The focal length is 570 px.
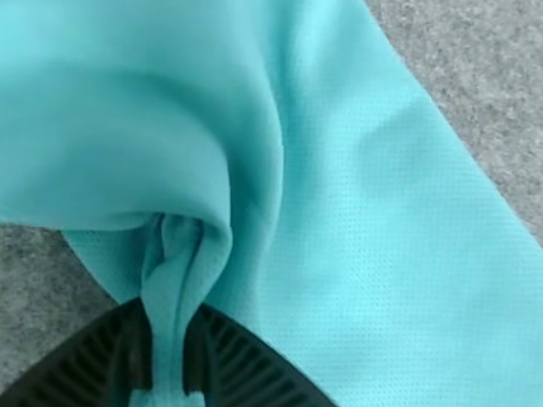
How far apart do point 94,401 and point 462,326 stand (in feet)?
0.330

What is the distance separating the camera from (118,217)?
0.136 m

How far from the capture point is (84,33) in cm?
14.0

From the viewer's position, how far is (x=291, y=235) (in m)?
0.148

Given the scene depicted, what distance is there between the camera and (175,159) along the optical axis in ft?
0.453

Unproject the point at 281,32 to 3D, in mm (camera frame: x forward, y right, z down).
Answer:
(152, 2, -45)

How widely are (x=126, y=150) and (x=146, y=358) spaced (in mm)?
50

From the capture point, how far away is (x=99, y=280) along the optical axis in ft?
0.451

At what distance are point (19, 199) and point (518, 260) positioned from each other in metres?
0.130

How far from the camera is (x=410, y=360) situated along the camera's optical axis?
5.96 inches

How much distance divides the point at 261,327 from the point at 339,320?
0.80 inches

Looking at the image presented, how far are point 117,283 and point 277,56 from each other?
71 mm

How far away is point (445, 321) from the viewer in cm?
15.5

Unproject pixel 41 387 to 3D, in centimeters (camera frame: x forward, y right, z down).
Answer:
(9.3, -3.8, 3.1)

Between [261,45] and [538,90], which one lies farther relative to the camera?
[538,90]

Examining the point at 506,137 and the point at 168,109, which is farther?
the point at 506,137

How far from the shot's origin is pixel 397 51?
18.4cm

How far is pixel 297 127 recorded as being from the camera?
0.151m

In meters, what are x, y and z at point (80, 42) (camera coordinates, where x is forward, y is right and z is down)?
(0.139, -0.047, -0.040)

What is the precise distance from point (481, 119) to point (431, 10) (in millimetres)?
38
